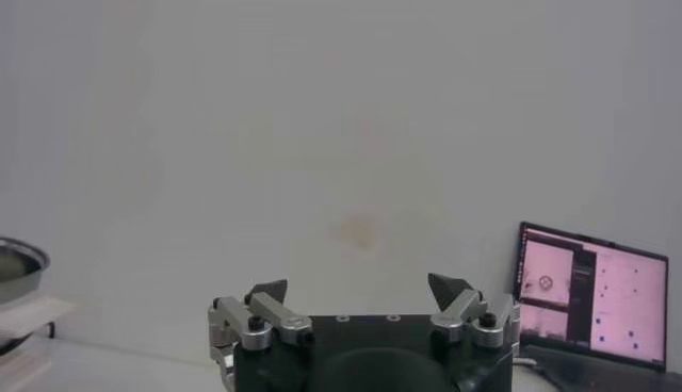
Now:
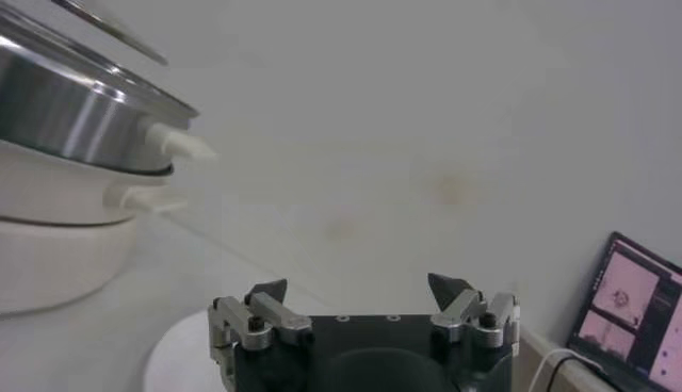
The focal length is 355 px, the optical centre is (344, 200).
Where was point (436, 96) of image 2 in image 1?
[316, 147]
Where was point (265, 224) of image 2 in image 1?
[187, 317]
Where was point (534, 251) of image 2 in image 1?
[454, 263]
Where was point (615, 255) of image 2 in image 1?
[529, 243]
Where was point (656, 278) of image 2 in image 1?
[571, 253]
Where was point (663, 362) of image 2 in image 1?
[599, 329]
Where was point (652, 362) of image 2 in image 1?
[589, 333]
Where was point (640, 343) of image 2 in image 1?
[574, 318]
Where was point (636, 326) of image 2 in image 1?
[566, 304]
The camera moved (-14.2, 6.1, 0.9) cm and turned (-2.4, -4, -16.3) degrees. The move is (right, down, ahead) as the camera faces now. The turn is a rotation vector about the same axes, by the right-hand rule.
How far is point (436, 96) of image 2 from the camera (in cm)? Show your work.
Match in image 1: (316, 147)
Lens distortion: small
With the camera's turn undone = (316, 147) rotated by (2.4, 4, 16.3) degrees = (359, 130)
Shift in x = 359 − 436 = -77 px
Pixels from centre = 359 − 344 = 15 px
Depth = (focal length × move right − pixels from centre × move ahead) / shift = (355 × (-14.2) − 15 × 0.9) / (-77) = (-5041 − 13.5) / (-77) = -5054.5 / (-77) = 65.6 cm
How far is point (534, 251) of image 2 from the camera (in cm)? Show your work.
Match in image 1: (454, 263)
Lens distortion: small
With the camera's turn undone = (454, 263) rotated by (2.4, 4, 16.3) degrees = (460, 281)
Shift in x = 460 − 534 = -74 px
Pixels from centre = 460 − 344 = 116 px
Depth = (focal length × move right − pixels from centre × move ahead) / shift = (355 × (-14.2) − 116 × 0.9) / (-74) = (-5041 − 104.4) / (-74) = -5145.4 / (-74) = 69.5 cm
